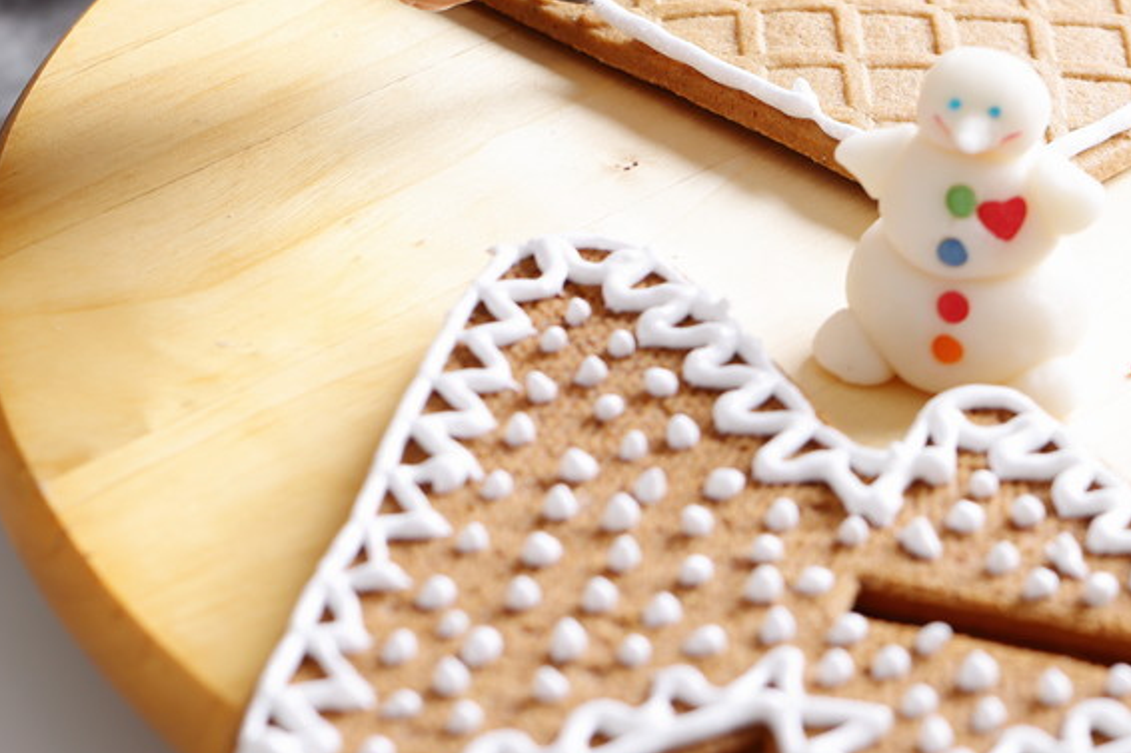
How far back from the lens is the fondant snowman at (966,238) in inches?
16.9 inches
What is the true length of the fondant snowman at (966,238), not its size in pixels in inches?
1.8 inches
